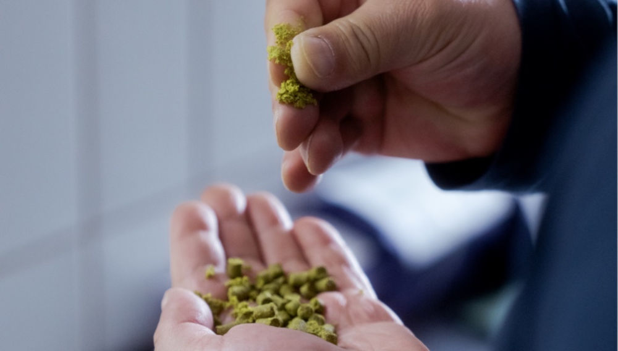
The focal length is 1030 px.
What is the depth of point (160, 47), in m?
0.641
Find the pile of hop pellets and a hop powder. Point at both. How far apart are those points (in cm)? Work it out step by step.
Pile of hop pellets: pixel (273, 298), depth ≈ 45.2 cm
Hop powder: pixel (285, 59), depth ≈ 40.7 cm
Offset across the image ≈ 10.0 cm
Depth offset = 45.2 - 40.7 = 4.5 cm
Distance = √(offset across the image² + depth offset²) = √(10.0² + 4.5²) = 11.0 cm
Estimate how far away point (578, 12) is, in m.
0.487
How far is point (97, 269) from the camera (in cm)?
63.9
